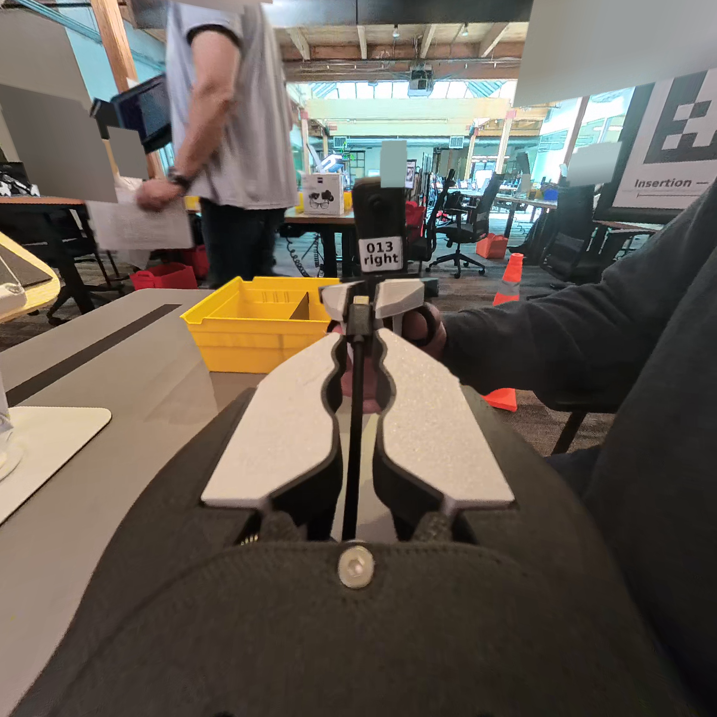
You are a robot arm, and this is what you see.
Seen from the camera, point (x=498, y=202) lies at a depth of 4.59 m.
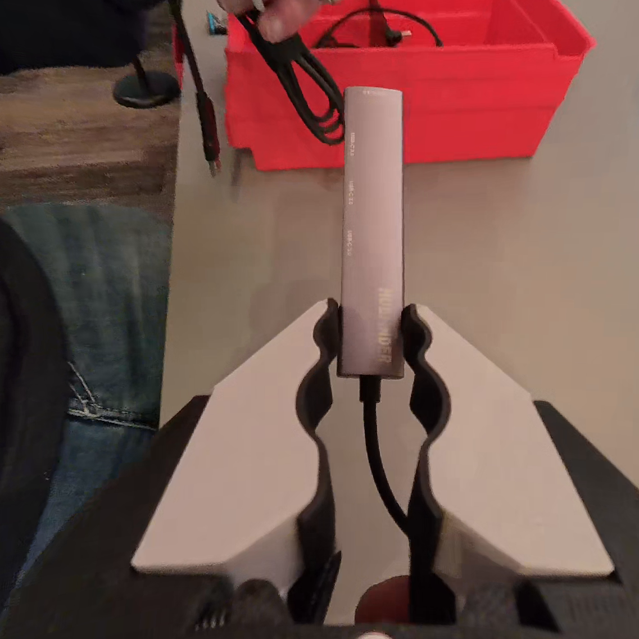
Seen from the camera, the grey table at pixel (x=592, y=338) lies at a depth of 0.30 m.
